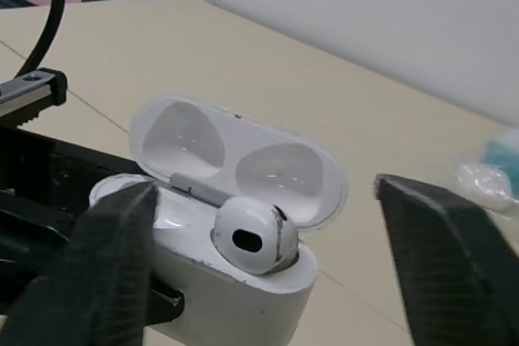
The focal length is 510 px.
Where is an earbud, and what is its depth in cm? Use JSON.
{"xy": [253, 233], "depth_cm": 9.9}
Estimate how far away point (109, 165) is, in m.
0.131
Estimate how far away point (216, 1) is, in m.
0.866
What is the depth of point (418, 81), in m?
0.679
